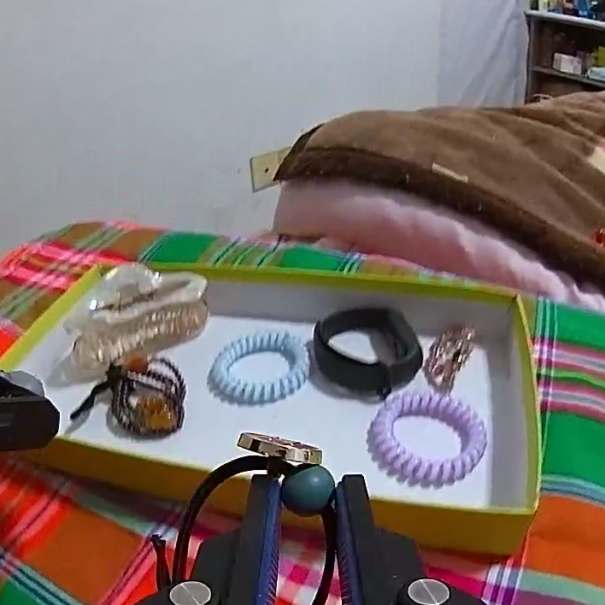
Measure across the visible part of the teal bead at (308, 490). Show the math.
True size ~ 1.2 cm
Edges: (281, 490), (333, 490)
Size in the image = 333 - 281 = 52 px
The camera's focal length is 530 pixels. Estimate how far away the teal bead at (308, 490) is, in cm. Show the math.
Depth = focal length * true size / size in the image = 530 * 1.2 / 52 = 12.2 cm
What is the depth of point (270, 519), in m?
0.101
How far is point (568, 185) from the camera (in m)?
0.507
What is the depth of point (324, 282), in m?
0.312
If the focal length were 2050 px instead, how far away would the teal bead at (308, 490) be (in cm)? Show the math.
Depth = focal length * true size / size in the image = 2050 * 1.2 / 52 = 47.3 cm
